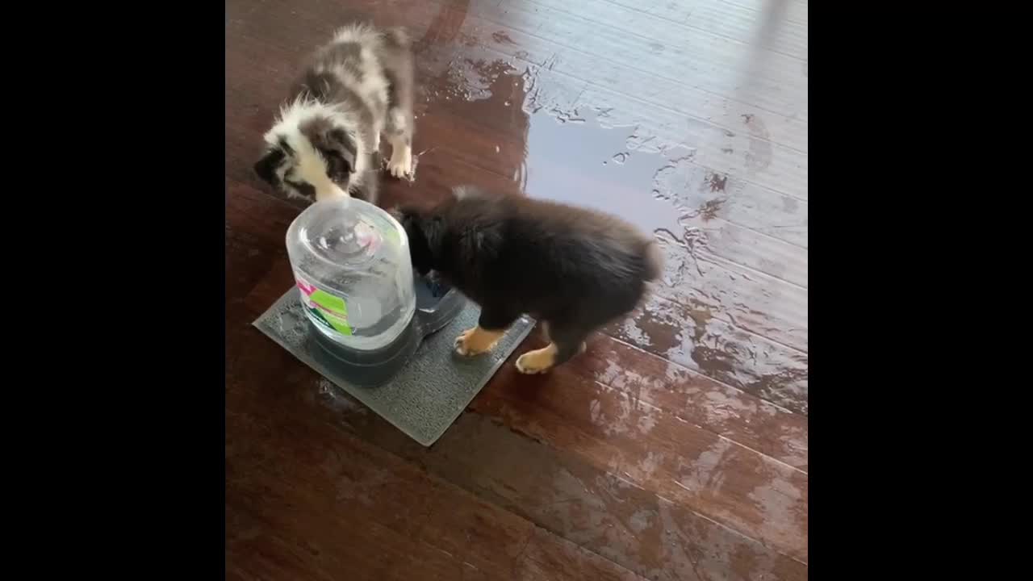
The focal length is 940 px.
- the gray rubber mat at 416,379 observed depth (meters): 1.446
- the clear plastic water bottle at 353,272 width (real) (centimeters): 17.0
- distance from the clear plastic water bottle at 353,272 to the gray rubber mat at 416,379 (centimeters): 20.5
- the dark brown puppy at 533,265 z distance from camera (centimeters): 128.9
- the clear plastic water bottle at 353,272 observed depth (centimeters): 135.1
